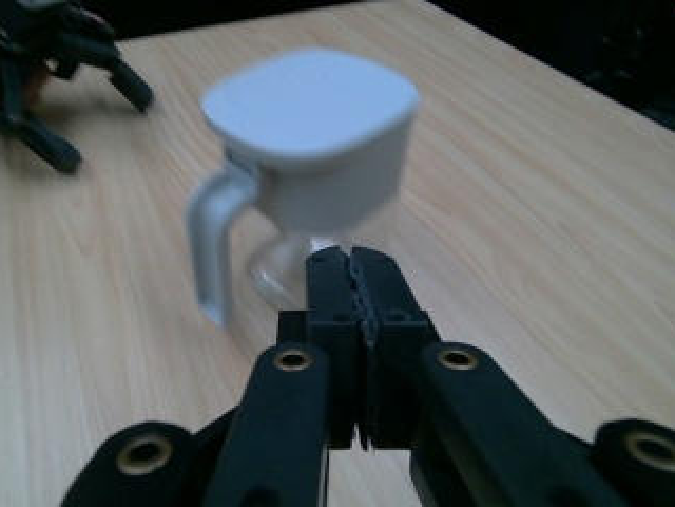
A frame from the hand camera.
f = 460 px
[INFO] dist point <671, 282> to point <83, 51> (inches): 17.3
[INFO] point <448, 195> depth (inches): 13.7
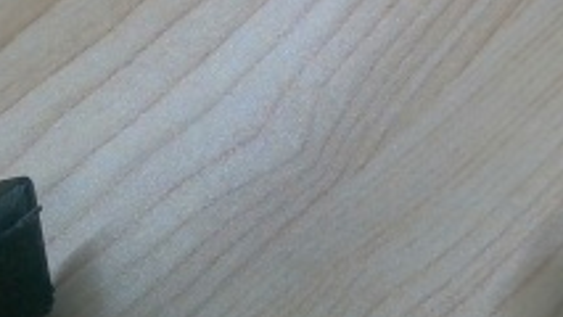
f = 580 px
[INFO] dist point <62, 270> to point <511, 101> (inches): 3.6
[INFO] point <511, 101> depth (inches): 4.6
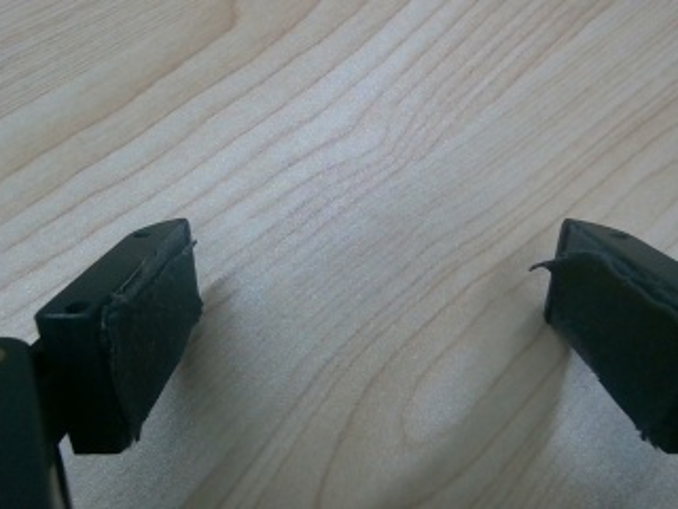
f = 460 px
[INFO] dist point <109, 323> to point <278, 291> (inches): 1.9
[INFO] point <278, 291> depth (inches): 4.2
